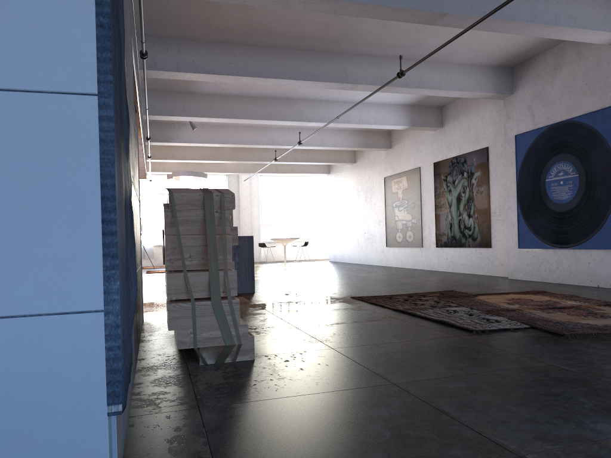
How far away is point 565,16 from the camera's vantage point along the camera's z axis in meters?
6.73

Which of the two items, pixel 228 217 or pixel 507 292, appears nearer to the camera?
pixel 228 217

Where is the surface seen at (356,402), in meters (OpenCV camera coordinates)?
(0.15, 0.84, 2.74)

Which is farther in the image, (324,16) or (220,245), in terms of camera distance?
(324,16)

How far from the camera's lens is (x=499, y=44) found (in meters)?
8.65

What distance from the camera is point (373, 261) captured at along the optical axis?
55.8 feet

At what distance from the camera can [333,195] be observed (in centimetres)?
2060

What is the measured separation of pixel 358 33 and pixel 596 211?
454 centimetres

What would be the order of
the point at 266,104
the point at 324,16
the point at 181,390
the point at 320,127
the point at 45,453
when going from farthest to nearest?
the point at 320,127 > the point at 266,104 > the point at 324,16 > the point at 181,390 > the point at 45,453

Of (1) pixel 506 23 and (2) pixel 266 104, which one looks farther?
(2) pixel 266 104

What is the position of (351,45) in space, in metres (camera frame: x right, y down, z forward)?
(0.38, -3.14, 8.48)

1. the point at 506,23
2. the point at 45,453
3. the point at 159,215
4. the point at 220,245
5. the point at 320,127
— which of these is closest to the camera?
the point at 45,453

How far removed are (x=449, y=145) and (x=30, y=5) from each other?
37.9ft

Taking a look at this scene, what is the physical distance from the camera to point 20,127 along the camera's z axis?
1.64 metres

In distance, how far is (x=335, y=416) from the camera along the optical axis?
2.53 metres

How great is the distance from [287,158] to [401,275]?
732cm

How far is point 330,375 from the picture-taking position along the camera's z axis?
10.8 feet

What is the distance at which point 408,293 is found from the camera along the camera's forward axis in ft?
26.0

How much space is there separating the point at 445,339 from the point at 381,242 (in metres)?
12.0

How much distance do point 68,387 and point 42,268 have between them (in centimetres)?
39

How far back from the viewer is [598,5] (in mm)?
6895

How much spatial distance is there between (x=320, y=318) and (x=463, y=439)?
3.57m

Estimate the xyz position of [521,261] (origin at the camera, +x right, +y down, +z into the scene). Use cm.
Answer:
(358, 39, 980)
